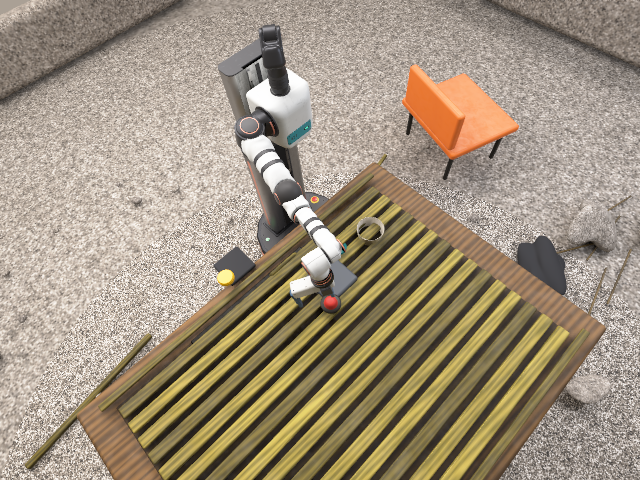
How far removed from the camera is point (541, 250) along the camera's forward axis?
220.9 cm

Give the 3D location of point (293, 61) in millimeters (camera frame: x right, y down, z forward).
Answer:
(-217, -1464, 3252)

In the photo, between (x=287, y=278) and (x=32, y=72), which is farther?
(x=32, y=72)

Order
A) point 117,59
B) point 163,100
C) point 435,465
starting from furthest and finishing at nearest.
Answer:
point 117,59
point 163,100
point 435,465

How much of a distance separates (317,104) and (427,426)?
7.978 feet

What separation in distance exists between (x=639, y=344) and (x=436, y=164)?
148.6cm

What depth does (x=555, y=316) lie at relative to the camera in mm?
1347

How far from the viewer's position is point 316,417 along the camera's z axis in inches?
48.59

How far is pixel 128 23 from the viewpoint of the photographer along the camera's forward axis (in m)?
3.52

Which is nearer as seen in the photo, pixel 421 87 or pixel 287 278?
pixel 287 278

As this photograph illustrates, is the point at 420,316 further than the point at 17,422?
No

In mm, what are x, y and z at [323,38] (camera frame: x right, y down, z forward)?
(30, -1713, 3371)

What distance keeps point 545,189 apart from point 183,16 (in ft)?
11.14

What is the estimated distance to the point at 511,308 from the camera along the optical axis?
4.385ft

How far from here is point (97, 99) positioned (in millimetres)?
3178

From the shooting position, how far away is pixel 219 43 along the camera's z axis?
3.43 m

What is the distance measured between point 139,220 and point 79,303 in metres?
0.61

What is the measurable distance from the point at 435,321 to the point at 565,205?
5.436 feet

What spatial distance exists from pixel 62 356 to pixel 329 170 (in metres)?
1.92

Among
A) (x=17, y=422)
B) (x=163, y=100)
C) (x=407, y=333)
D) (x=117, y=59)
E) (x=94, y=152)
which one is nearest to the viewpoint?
(x=407, y=333)

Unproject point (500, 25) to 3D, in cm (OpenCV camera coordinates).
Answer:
(150.6, -179.0, 330.9)

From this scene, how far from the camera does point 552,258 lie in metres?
2.17

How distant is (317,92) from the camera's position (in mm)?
3060
